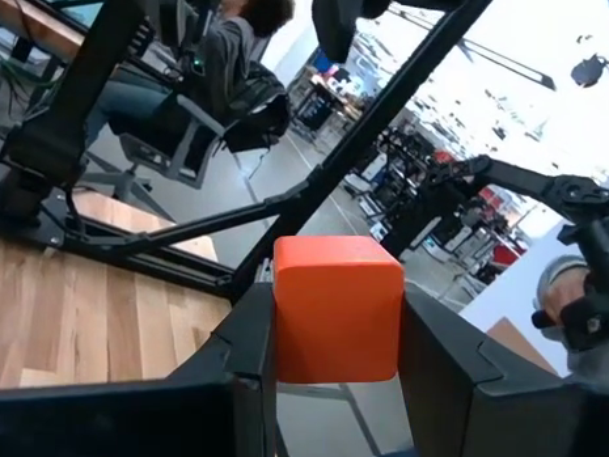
* **Euclidean the spot at (448, 37)–the red-orange block at (335, 309):** 608 mm
* **lens-to-red-orange block at (335, 309) distance:** 98 mm
* **the spot at (71, 136) depth (from camera):** 511 mm
* **the spot at (93, 208) or the spot at (54, 198) in front:** the spot at (54, 198)
* **the spot at (71, 136) distance from the spot at (54, 198):** 142 mm
